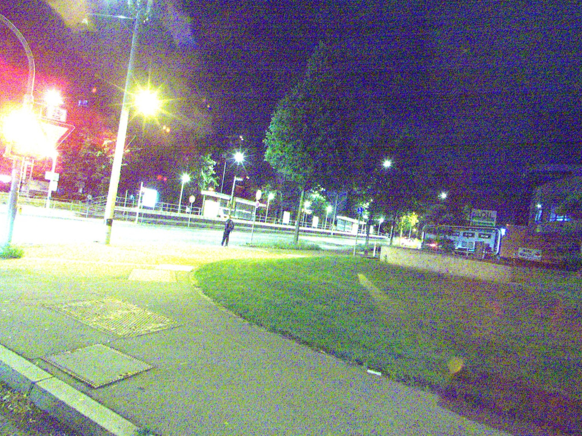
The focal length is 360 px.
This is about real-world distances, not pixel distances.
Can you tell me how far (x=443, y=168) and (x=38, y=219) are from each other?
5806 cm

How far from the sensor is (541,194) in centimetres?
5172

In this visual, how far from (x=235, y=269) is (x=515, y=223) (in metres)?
60.7

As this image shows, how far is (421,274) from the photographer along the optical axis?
7.03 metres

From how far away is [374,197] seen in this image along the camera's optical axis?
116ft

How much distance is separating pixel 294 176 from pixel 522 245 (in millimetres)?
48550

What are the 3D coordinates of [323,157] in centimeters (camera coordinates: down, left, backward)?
(-372, -205, -2307)

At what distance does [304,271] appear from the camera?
7800 millimetres

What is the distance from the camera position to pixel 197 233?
27579 mm

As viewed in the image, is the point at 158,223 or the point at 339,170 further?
the point at 158,223

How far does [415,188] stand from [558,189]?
22.2 m

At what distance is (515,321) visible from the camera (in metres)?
5.19

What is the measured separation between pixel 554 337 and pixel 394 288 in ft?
7.57

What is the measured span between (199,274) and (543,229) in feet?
182

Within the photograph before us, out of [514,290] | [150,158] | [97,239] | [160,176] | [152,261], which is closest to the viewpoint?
[514,290]

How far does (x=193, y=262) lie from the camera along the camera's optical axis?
1053 cm

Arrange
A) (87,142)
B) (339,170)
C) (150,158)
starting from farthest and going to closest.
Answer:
1. (150,158)
2. (87,142)
3. (339,170)

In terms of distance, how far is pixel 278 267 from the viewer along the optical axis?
8734mm

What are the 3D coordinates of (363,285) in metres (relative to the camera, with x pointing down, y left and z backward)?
(1.18, -1.32, -6.49)

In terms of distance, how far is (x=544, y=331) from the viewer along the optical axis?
4918 millimetres

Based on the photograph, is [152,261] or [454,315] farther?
[152,261]

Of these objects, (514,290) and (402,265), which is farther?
(402,265)

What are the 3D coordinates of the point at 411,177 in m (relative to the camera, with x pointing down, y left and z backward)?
(-4.03, -12.40, -37.26)
